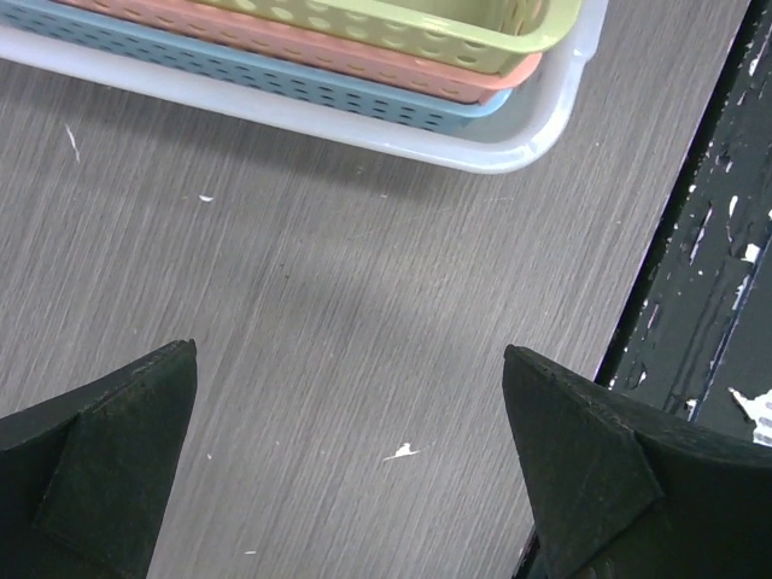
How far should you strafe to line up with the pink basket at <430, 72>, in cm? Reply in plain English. Measured sideways from the fingers, the position of the pink basket at <430, 72> is 3.2 centimetres to the right.
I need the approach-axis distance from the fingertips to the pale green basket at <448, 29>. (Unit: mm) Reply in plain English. Depth-wise, along the approach, the pale green basket at <448, 29> lies in front of the fingers by 104 millimetres.
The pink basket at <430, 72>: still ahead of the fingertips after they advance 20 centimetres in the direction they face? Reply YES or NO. NO
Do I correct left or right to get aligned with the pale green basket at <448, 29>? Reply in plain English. In the photo, the pale green basket at <448, 29> is found to the right of the gripper.
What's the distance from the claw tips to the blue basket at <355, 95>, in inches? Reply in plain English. The separation between the fingertips and the blue basket at <355, 95> measures 5.3 inches.
